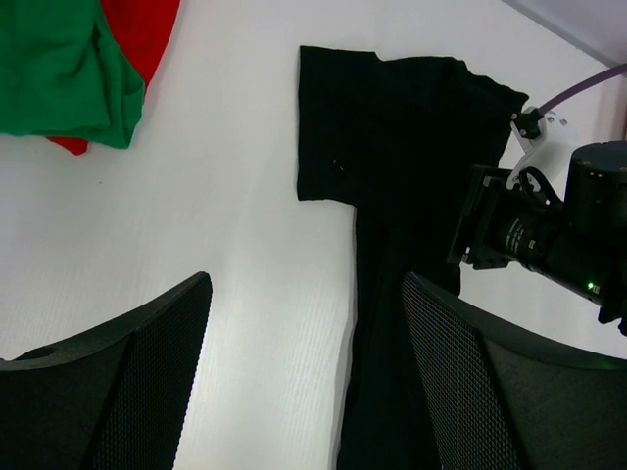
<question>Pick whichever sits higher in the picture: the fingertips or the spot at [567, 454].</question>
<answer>The fingertips are higher in the picture.</answer>
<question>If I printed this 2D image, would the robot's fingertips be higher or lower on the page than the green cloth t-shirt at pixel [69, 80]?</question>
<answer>The robot's fingertips are lower in the 2D image.</answer>
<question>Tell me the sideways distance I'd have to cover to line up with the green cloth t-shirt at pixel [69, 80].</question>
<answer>About 18.3 cm left, I think.</answer>
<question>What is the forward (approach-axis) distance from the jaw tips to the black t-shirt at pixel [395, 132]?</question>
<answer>About 30.0 cm, forward only.</answer>
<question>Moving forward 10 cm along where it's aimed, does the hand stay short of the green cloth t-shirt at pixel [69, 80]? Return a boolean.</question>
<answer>True</answer>
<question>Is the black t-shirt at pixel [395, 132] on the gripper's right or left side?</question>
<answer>The answer is right.</answer>
